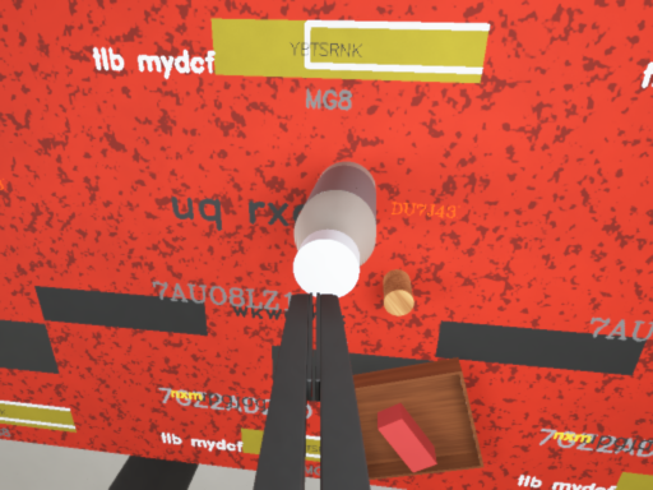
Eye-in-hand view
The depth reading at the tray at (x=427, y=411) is 15.0 inches.
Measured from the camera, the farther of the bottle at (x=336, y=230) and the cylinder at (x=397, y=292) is the cylinder.
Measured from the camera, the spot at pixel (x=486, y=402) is 14.6 inches away.
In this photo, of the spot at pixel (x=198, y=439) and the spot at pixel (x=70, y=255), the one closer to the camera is the spot at pixel (x=70, y=255).
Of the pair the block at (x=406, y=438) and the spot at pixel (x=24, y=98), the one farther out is the block at (x=406, y=438).
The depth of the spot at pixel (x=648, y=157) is 10.9 inches.
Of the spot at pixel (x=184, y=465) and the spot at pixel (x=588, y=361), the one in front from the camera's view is the spot at pixel (x=588, y=361).
